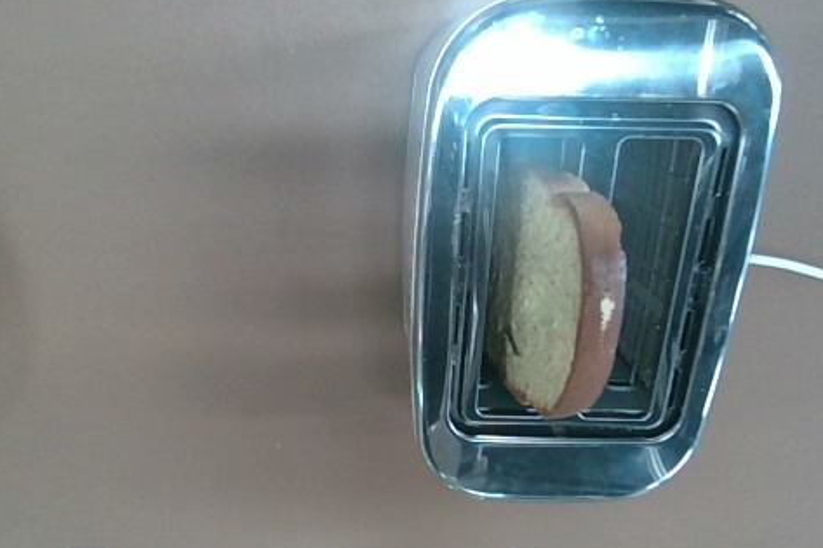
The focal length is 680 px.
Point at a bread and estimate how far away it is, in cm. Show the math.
Pixel: (559, 267)
Endpoints: (546, 416), (565, 173)
Apparent span = √((565 - 546)² + (416 - 173)²) = 244 px
True span ≈ 10.7 cm
Depth = focal length · true span / apparent span = 680 · 10.7 / 244 = 29.8 cm
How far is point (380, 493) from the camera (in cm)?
58.2
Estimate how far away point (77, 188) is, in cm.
49.1
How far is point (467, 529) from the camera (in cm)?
59.4
